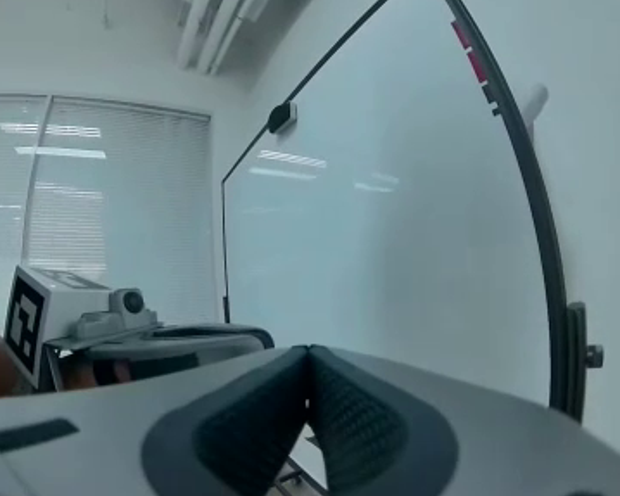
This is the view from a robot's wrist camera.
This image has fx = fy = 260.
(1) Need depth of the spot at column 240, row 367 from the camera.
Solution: about 94 millimeters
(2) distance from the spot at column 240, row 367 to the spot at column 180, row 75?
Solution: about 2183 millimeters
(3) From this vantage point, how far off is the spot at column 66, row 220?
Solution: about 1181 millimeters
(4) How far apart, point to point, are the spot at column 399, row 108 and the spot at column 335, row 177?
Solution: about 201 millimeters
